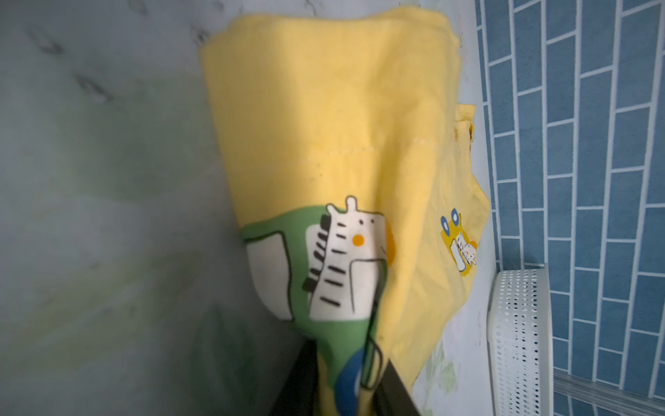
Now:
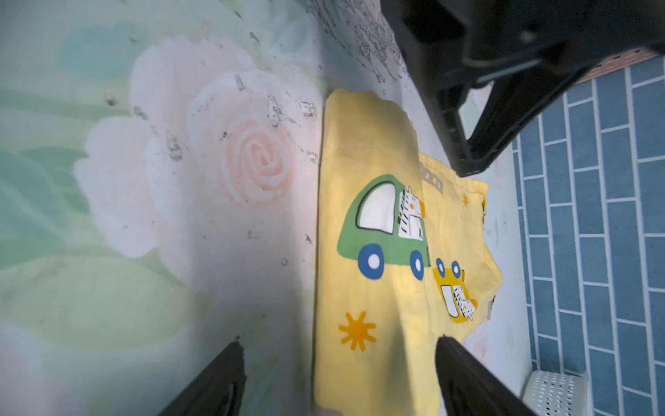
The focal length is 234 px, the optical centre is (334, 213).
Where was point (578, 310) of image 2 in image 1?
[540, 206]
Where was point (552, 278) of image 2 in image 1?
[516, 178]
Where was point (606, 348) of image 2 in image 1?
[564, 236]
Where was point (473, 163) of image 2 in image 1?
moved
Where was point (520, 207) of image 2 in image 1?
[485, 103]
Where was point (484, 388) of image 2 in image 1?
on the gripper
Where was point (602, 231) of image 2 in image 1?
[571, 115]
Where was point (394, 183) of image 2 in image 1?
moved
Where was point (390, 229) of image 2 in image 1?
moved
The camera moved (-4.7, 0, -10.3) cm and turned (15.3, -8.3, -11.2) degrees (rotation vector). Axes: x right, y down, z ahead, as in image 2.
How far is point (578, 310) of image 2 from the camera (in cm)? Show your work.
In image 1: (540, 206)
Lens distortion: small
With the camera's turn undone = (540, 206) rotated by (-15.3, 8.3, 11.2) degrees = (615, 328)
Disparity in x = 615 - 578 = 37 px
Pixels from centre = 615 - 334 = 281 px
Depth = (focal length * move right - pixels from centre * move ahead) / disparity = (234 * (-4.7) - 281 * (-10.3)) / 37 = (-1099.8 - (-2894.3)) / 37 = 1794.5 / 37 = 48.5 cm
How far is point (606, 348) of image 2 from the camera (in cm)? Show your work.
In image 1: (564, 236)
Lens distortion: small, but non-square pixels can throw off triangulation
Depth ≈ 45.5 cm
